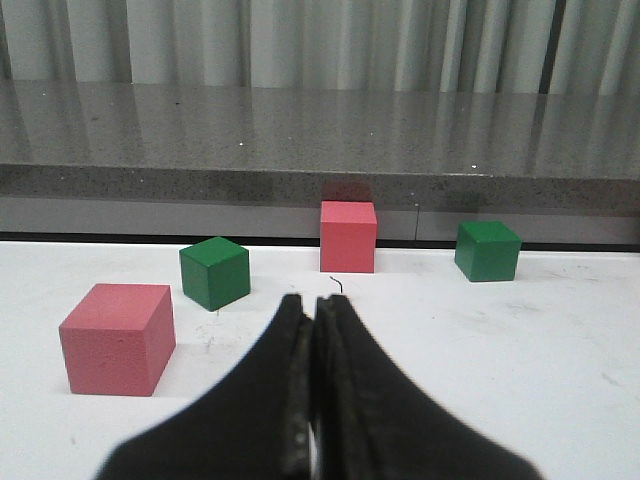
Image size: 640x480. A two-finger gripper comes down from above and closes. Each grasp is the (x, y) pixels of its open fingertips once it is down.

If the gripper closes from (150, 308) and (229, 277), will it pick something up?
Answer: No

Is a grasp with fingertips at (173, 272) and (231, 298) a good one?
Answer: Yes

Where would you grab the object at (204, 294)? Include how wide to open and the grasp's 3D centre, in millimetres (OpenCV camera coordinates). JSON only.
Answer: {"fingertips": [[171, 278], [260, 277]], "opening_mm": 87, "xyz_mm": [-103, 59, 483]}

